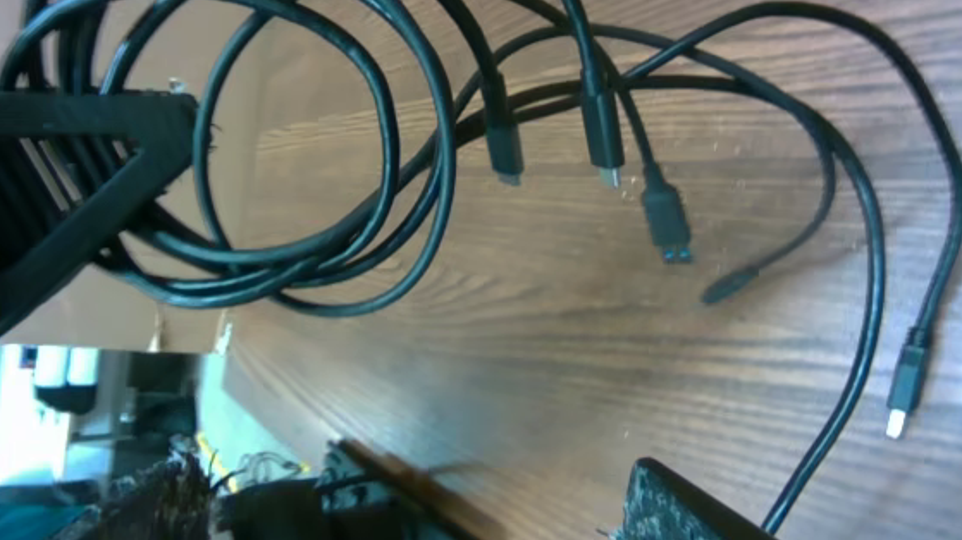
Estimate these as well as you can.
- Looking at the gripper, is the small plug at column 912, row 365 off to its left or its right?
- To center on the small plug at column 912, row 365, the arm must translate right.
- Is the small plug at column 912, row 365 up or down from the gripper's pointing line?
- In the end effector's frame, the vertical direction toward the small plug at column 912, row 365 is down.
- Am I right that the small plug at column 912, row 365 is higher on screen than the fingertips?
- Yes.
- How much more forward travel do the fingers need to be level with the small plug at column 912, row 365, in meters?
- Ignoring sideways offset, the small plug at column 912, row 365 is ahead of the fingertips along the gripper's pointing direction by 0.133m.
